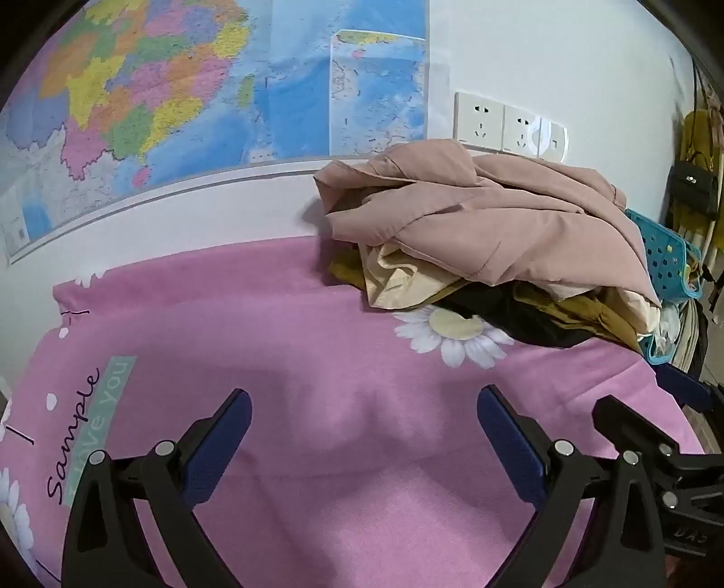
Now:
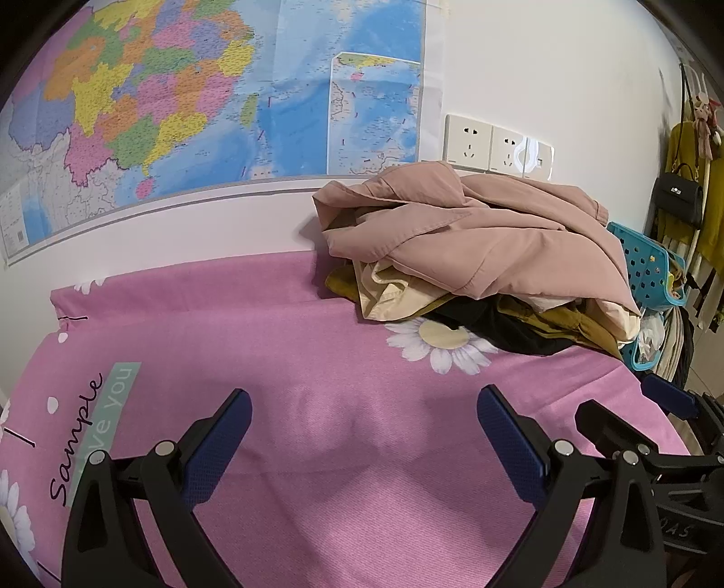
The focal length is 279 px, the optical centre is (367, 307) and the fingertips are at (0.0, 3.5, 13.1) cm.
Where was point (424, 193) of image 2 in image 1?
[433, 172]
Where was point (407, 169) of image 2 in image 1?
[414, 147]
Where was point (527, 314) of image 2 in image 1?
[545, 303]
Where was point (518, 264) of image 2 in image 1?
[535, 248]
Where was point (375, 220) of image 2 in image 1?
[381, 200]
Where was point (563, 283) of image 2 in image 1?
[583, 270]
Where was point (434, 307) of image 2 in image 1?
[445, 294]
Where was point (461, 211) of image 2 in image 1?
[473, 190]
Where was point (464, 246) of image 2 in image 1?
[477, 228]
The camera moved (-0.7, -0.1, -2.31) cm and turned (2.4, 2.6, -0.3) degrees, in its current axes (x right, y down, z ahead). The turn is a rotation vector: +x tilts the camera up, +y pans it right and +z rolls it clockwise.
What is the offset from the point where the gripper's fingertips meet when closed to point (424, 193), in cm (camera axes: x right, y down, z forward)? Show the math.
In image 1: (433, 172)
Lens distortion: too large to triangulate
Estimated depth ≈ 28.8 cm
Right of the camera ≈ 6.3 cm
Down from the camera ≈ -12.7 cm
From the fingertips = (right, down, depth) - fingertips = (6.3, -12.7, 28.8) - (0.0, 3.5, 13.1) = (6.3, -16.2, 15.7) cm
Would the fingertips close on that exact spot? no
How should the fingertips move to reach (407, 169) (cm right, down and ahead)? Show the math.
In image 1: (414, 147)
Lens distortion: too large to triangulate
Estimated depth ≈ 28.9 cm
Right of the camera ≈ 4.5 cm
Down from the camera ≈ -15.8 cm
From the fingertips = (right, down, depth) - fingertips = (4.5, -15.8, 28.9) - (0.0, 3.5, 13.1) = (4.5, -19.3, 15.8) cm
Would the fingertips close on that exact spot? no
